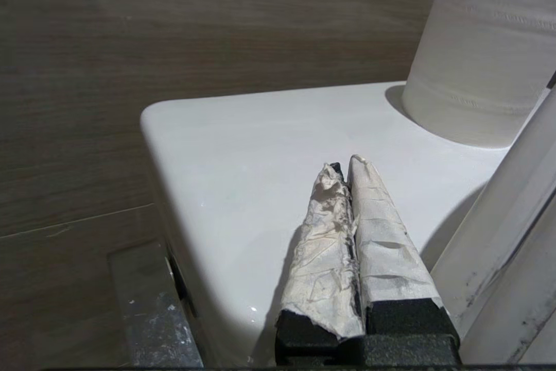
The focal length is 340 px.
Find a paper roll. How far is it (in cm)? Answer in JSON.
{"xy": [488, 67], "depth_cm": 19.9}
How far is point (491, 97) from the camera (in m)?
0.209
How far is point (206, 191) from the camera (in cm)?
14.5
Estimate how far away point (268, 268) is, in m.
0.119
